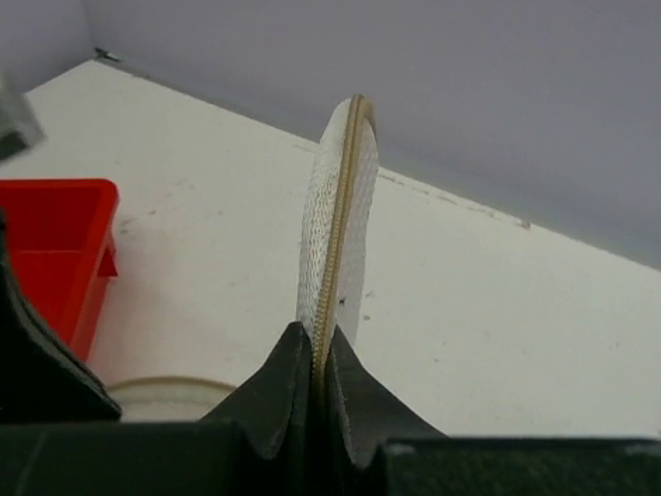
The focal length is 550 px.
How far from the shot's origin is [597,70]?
514 millimetres

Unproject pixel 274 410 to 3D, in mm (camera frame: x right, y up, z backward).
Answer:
(-9, -26, -86)

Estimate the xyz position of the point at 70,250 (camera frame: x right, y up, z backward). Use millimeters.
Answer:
(-251, -3, -525)

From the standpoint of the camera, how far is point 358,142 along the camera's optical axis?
0.155m

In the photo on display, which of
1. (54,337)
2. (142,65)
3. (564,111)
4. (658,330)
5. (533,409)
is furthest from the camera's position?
(142,65)

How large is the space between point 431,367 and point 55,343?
30.3cm

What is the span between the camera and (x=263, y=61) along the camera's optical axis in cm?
70.2

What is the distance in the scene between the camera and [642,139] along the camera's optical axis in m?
0.529

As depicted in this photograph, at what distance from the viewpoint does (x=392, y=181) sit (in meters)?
0.633

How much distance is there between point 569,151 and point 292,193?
29.2cm

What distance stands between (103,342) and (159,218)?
15.8 cm

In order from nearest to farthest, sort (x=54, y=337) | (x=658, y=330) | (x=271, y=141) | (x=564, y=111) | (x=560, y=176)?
(x=54, y=337) → (x=658, y=330) → (x=564, y=111) → (x=560, y=176) → (x=271, y=141)

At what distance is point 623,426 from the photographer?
1.416 feet

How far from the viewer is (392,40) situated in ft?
1.961

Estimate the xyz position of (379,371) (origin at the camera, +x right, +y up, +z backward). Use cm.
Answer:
(4.0, -10.2, -45.6)

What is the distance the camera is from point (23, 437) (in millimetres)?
34

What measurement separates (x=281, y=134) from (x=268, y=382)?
24.27 inches

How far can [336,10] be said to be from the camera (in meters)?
0.611

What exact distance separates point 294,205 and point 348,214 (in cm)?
45.7

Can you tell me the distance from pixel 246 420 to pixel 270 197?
0.532 m

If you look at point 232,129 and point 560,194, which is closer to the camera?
point 560,194

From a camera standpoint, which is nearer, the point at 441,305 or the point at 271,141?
the point at 441,305
